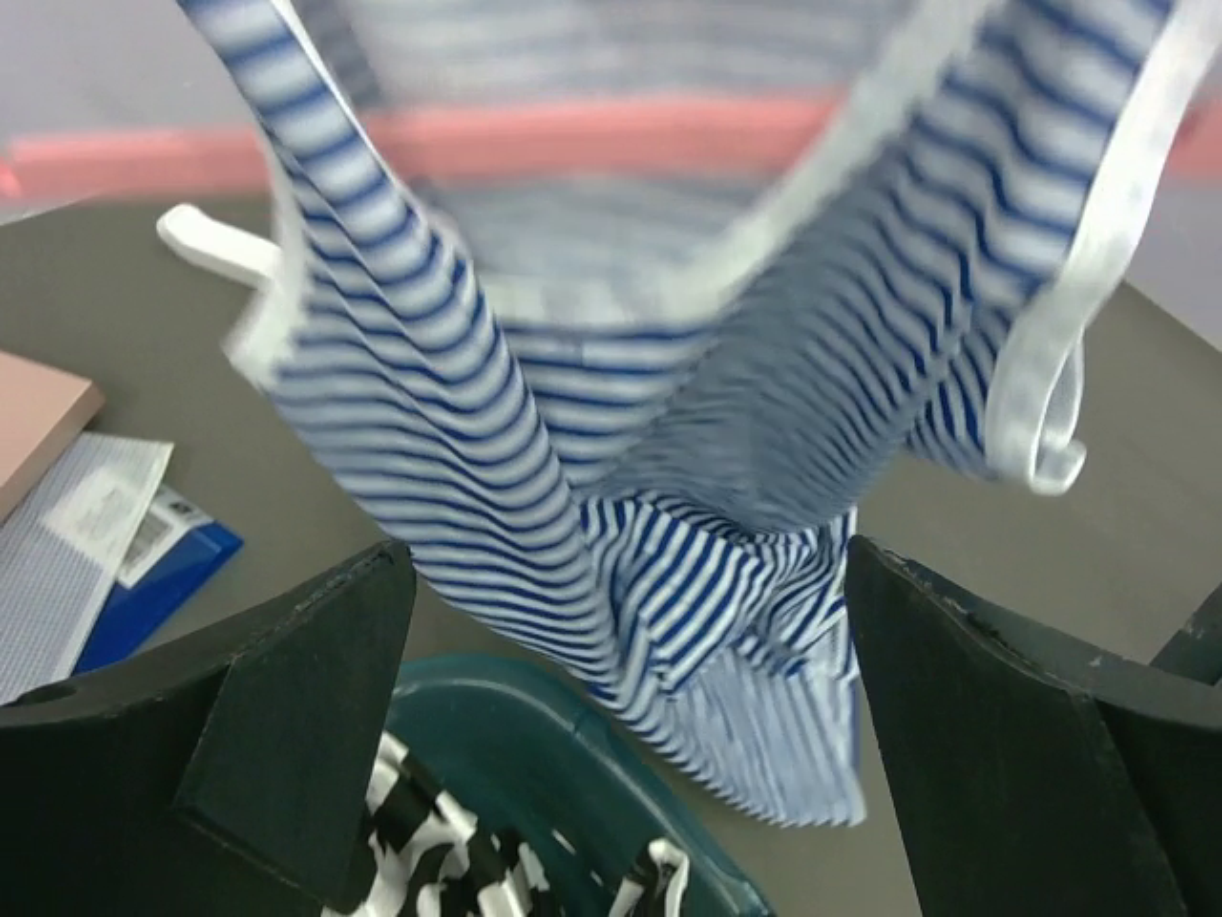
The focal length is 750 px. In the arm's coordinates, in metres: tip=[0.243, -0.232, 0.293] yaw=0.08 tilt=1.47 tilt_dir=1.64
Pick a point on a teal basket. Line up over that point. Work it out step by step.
Teal basket: pixel (524, 753)
Spot straight below the gripper: (572, 773)
Gap right in the picture ~ -0.021 m
Gap up in the picture ~ 0.010 m
Picture right, in the arm's axes = (cos(yaw), sin(yaw)) = (cos(0.08), sin(0.08)) = (0.997, 0.080)
Picture up, in the arm's axes = (-sin(yaw), cos(yaw)) = (-0.080, 0.997)
Move = gap right * picture right + gap up * picture up = -0.021 * (0.997, 0.080) + 0.010 * (-0.080, 0.997) = (-0.022, 0.008) m
Goal = tip + move = (0.243, -0.232) + (-0.022, 0.008) = (0.221, -0.224) m
Distance to move = sqrt((-0.022)**2 + 0.008**2) = 0.023 m
Lined up before the move (within 0.02 m)? 0.023 >= 0.02, so no
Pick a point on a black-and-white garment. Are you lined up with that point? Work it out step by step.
Black-and-white garment: pixel (430, 864)
Spot straight below the gripper: (572, 773)
Gap right in the picture ~ -0.053 m
Gap up in the picture ~ -0.038 m
Picture right, in the arm's axes = (cos(yaw), sin(yaw)) = (cos(0.08), sin(0.08)) = (0.997, 0.080)
Picture up, in the arm's axes = (-sin(yaw), cos(yaw)) = (-0.080, 0.997)
Move = gap right * picture right + gap up * picture up = -0.053 * (0.997, 0.080) + (-0.038) * (-0.080, 0.997) = (-0.050, -0.042) m
Goal = tip + move = (0.243, -0.232) + (-0.050, -0.042) = (0.193, -0.274) m
Distance to move = sqrt((-0.050)**2 + (-0.042)**2) = 0.065 m
Lined up (within 0.02 m)? 0.065 >= 0.02, so no
